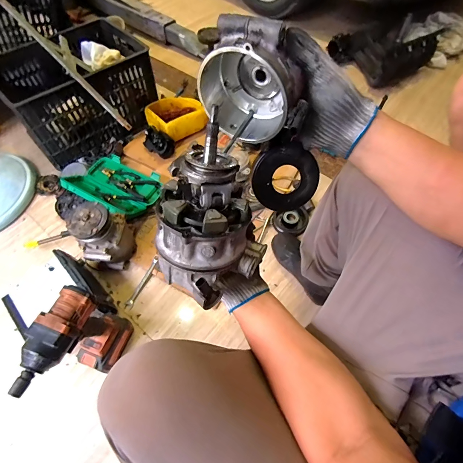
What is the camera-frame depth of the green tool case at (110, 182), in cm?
96.4
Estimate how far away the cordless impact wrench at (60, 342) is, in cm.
61.1
